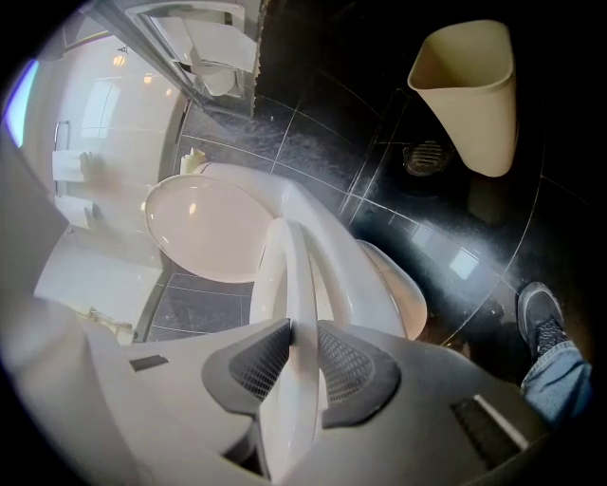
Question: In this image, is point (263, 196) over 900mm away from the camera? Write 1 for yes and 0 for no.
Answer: 0

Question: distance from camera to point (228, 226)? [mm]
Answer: about 387mm

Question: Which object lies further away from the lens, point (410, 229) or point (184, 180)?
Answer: point (410, 229)

